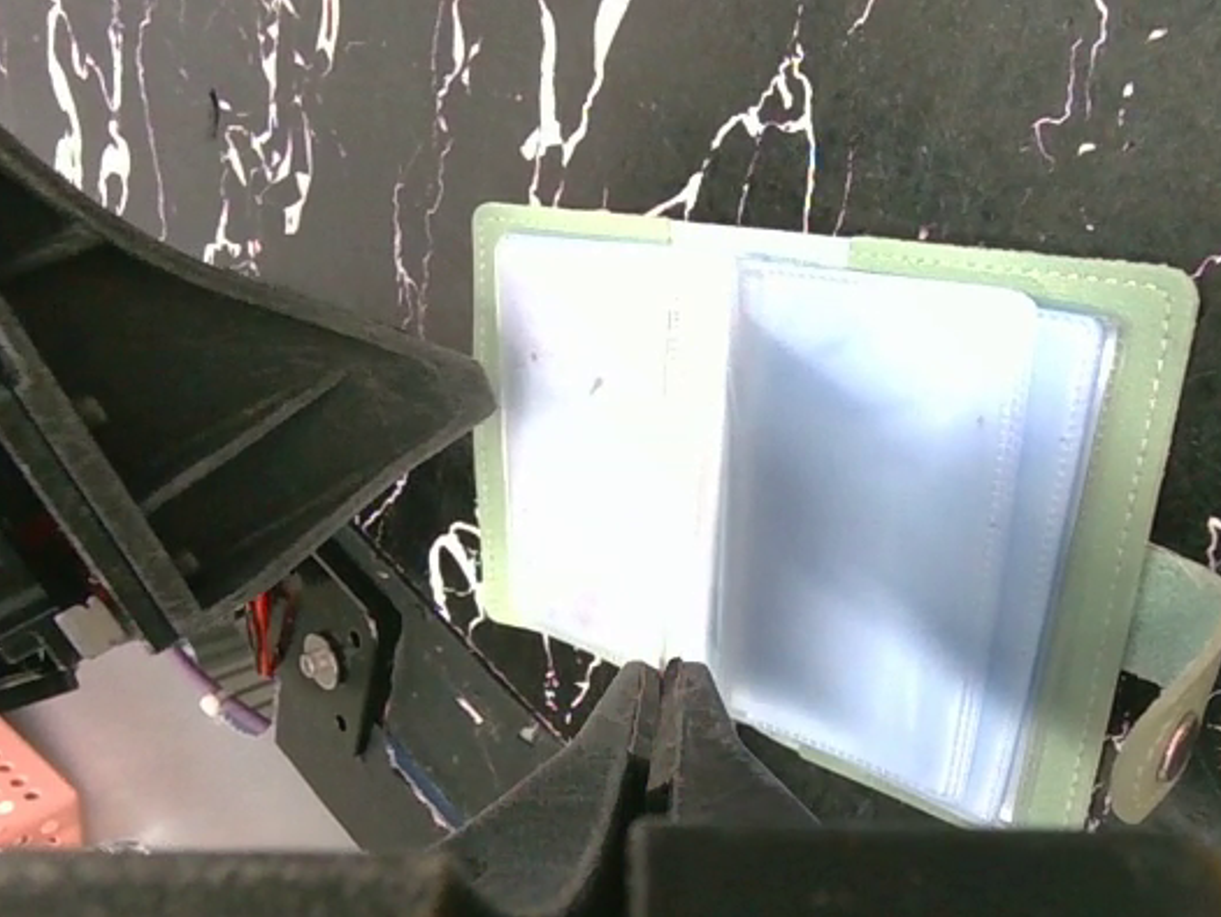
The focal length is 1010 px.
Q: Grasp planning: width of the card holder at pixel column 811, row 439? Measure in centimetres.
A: 9.9cm
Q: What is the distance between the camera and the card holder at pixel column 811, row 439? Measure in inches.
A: 6.8in
